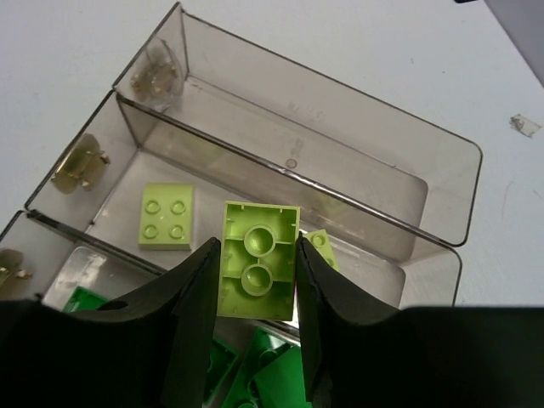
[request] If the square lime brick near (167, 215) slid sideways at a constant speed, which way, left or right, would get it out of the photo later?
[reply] Right
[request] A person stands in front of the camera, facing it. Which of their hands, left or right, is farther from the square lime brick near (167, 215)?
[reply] Left
